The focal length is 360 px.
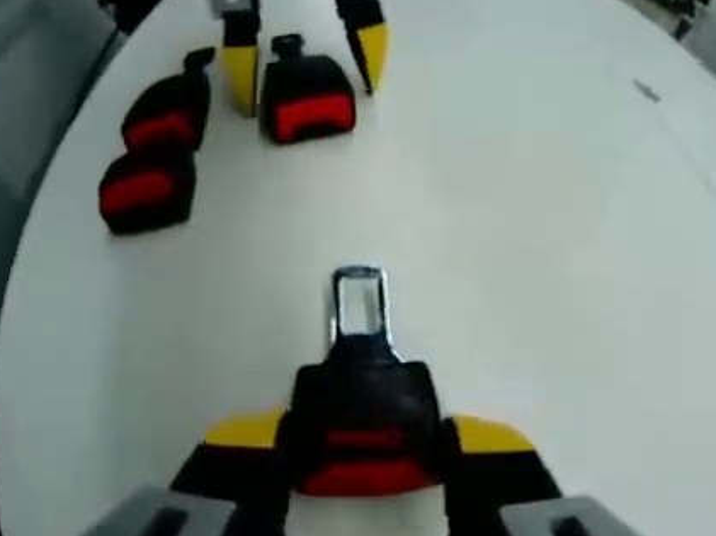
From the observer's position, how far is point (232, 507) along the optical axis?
0.190 feet

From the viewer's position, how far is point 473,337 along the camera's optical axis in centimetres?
14.5

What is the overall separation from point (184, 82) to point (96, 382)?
0.604 feet

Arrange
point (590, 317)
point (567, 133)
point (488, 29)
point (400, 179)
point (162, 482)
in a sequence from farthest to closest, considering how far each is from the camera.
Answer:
1. point (488, 29)
2. point (567, 133)
3. point (400, 179)
4. point (590, 317)
5. point (162, 482)

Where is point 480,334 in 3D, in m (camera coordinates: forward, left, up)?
(0.146, -0.052, -0.028)

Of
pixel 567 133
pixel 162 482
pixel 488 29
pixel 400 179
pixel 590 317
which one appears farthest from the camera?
pixel 488 29

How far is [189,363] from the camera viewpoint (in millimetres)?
135

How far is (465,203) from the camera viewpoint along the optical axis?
0.180 metres

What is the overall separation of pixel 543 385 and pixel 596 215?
114mm

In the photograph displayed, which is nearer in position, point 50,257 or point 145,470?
point 145,470

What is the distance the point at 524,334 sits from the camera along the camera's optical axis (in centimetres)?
14.6

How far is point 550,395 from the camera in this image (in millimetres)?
132

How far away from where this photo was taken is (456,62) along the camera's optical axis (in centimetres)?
25.8

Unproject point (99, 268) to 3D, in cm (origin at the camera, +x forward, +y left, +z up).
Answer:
(15.6, 13.8, 0.0)

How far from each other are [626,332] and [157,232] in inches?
9.84

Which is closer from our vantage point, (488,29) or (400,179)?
(400,179)

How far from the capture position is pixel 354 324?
0.146 meters

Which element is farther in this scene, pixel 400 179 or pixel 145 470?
pixel 400 179

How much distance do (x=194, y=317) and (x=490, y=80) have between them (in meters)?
0.266

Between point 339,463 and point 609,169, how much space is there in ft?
0.817

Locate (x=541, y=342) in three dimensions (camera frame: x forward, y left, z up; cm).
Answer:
(14.4, -8.2, -3.4)

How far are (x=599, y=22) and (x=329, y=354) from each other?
684 millimetres

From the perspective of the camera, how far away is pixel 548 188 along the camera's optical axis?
0.622 ft
